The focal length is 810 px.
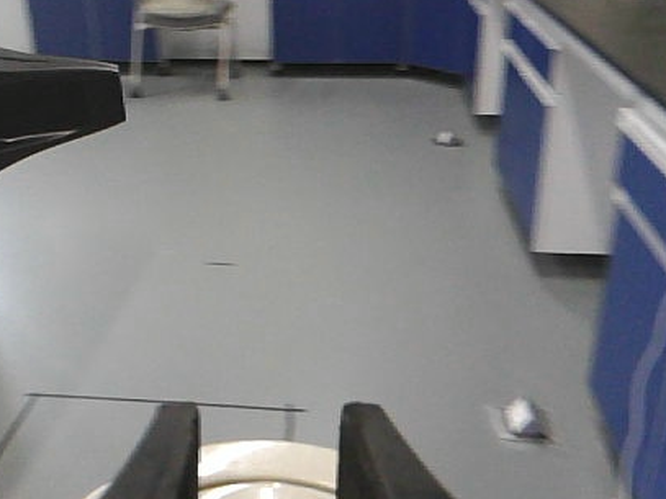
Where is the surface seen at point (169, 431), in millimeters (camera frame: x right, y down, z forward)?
(-23, 25, 111)

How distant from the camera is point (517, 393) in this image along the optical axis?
1.903m

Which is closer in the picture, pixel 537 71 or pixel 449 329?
pixel 449 329

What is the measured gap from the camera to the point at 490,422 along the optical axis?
5.902 ft

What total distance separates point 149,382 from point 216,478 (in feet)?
6.020

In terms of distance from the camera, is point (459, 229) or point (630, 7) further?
point (459, 229)

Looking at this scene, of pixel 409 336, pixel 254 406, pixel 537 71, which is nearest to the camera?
pixel 254 406

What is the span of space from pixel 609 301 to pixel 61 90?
1.496 meters

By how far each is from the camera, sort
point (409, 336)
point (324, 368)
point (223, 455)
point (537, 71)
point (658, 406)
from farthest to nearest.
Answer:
point (537, 71), point (409, 336), point (324, 368), point (658, 406), point (223, 455)

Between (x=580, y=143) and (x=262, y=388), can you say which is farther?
(x=580, y=143)

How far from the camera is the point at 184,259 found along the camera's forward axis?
2.512 meters

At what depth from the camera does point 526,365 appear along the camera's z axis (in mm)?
2011

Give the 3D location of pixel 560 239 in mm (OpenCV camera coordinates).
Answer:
(654, -28, 2404)

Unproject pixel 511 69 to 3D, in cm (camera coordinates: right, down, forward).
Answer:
(59.0, -59.9, 276.8)

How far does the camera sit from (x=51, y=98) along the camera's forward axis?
0.984 ft

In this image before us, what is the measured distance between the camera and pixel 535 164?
2.387 metres

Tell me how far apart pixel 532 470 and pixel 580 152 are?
38.76 inches

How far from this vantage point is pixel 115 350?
2024mm

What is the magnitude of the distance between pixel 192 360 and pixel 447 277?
0.846 meters

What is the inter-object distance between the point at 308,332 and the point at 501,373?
0.493 metres

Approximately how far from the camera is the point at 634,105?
5.016 feet

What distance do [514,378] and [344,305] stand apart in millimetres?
520

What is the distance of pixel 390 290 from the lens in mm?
2344
